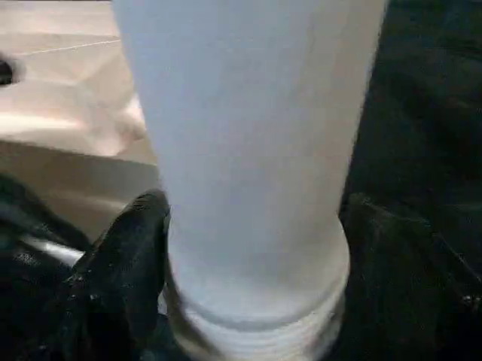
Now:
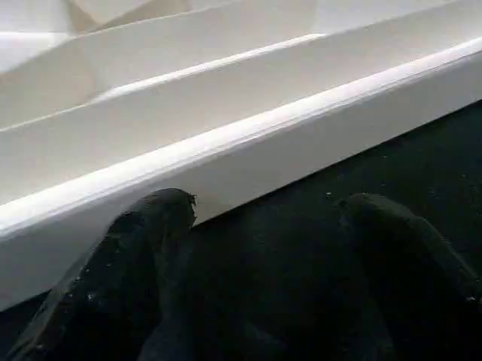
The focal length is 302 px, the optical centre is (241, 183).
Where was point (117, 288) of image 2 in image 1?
on the gripper
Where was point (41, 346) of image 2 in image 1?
on the gripper
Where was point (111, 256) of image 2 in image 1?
on the gripper
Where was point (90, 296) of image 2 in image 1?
on the gripper
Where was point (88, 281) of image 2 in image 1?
on the gripper
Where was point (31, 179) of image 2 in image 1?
out of view
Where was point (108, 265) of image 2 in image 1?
on the gripper
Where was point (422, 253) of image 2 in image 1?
on the gripper
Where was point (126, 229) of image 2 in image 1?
on the gripper
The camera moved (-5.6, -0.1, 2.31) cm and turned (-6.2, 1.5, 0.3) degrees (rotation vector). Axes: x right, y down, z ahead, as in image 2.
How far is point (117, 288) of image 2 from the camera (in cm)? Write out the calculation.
In image 1: it moves with the camera, so can't triangulate
Depth by eye: about 6.5 cm
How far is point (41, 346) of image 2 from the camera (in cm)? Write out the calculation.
In image 1: it moves with the camera, so can't triangulate
Depth by eye: about 5.1 cm
